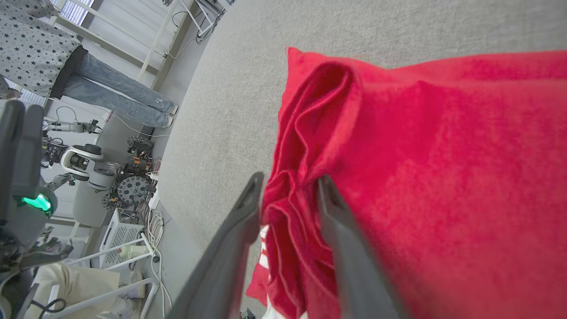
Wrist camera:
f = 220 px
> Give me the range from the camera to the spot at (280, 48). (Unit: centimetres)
24.3 cm.
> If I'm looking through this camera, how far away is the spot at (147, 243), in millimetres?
1563 mm.
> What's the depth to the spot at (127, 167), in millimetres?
1919 mm.
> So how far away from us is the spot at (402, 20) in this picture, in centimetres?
14.2 cm.
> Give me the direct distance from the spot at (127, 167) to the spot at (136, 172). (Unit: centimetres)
8.9 cm.
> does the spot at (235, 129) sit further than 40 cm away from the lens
No.
